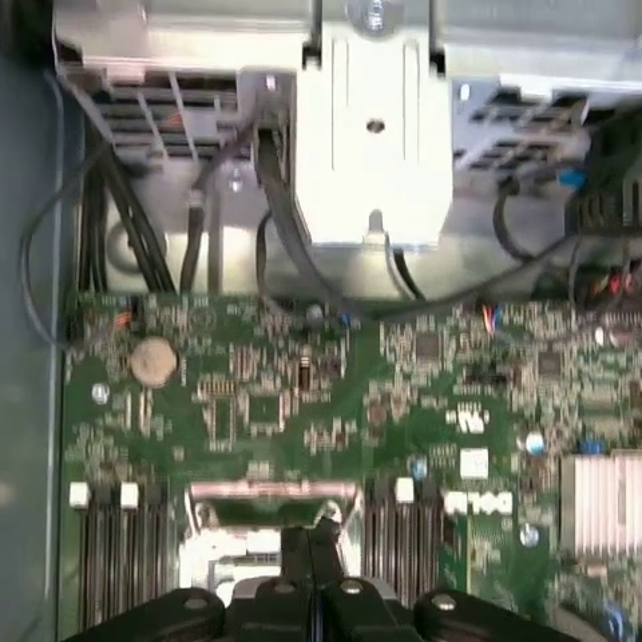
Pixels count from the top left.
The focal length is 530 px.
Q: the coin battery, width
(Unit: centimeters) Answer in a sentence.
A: A gripper closing on the coin battery needs an opening of about 2.0 cm.
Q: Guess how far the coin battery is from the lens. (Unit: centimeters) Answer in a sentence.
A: Measured from the camera, the coin battery is 23.1 cm away.
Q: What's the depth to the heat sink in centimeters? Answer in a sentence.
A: As far as I can tell, the heat sink is 23.6 cm from the camera.
